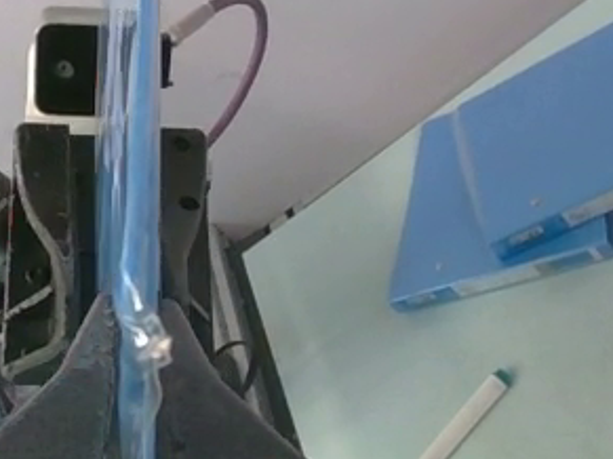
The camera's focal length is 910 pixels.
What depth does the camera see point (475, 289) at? 26.7 in.
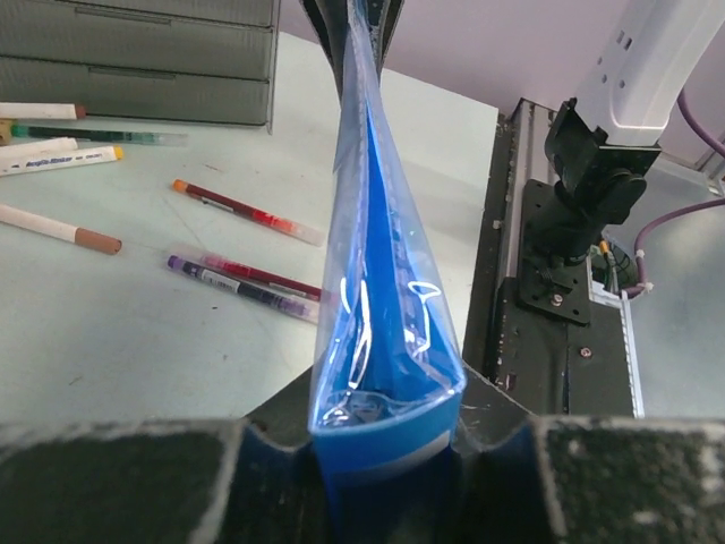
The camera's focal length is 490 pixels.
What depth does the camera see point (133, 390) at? 12.7 in.
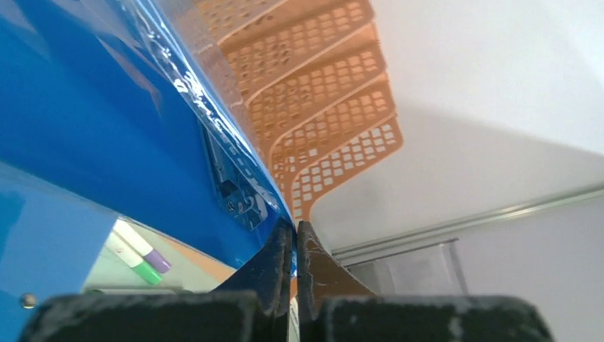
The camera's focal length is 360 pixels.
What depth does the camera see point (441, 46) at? 24.8 in.
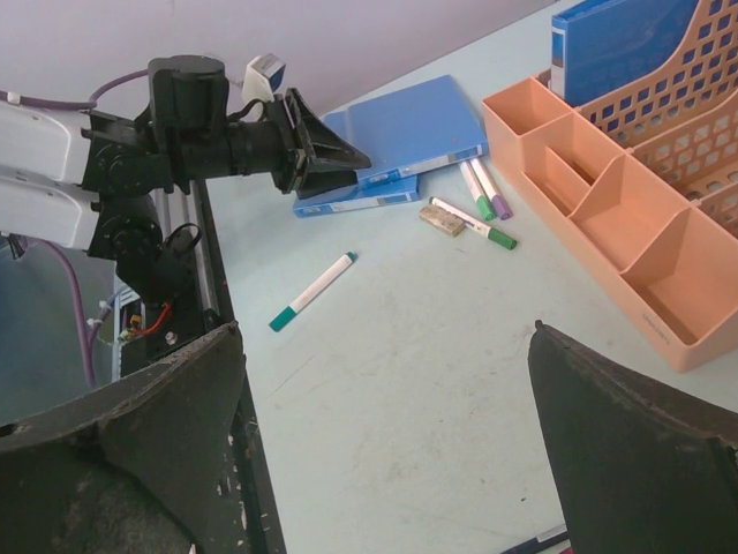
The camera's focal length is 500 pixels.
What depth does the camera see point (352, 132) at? 27.4 in.
